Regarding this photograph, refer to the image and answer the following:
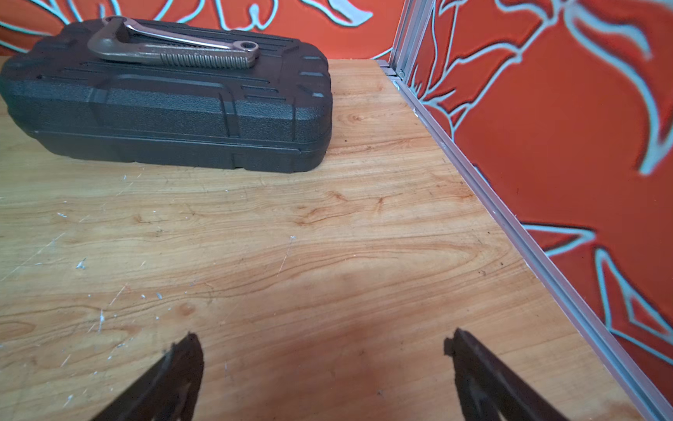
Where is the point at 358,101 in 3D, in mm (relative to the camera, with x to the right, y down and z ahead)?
(27, -135, 338)

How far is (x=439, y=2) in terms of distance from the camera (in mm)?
385

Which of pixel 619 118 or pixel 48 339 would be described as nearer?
pixel 48 339

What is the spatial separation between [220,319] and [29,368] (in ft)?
0.312

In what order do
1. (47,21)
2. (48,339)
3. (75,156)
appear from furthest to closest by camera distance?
1. (47,21)
2. (75,156)
3. (48,339)

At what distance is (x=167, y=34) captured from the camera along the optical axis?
0.219m

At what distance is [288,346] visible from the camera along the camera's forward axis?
0.162 metres

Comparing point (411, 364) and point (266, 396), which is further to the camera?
point (411, 364)

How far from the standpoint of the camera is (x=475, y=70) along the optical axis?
346 mm

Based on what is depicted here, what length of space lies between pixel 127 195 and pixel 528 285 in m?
0.326

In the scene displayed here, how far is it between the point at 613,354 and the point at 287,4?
522 mm

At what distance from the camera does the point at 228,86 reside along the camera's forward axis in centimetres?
19.6

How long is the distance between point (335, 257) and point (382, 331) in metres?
0.057

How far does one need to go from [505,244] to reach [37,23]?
23.01 inches

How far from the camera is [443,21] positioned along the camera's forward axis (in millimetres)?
385

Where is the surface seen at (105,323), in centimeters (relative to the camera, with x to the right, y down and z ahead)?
(-13.7, 6.3, 15.3)

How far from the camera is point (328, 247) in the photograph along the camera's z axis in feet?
0.674

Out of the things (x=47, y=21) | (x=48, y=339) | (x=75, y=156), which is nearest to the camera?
(x=48, y=339)

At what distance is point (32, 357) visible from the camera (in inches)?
5.45

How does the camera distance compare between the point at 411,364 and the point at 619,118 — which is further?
the point at 619,118

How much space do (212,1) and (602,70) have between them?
1.453 ft

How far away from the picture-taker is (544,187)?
288mm

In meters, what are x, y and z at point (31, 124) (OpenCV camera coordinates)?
(-0.226, -0.059, 0.181)
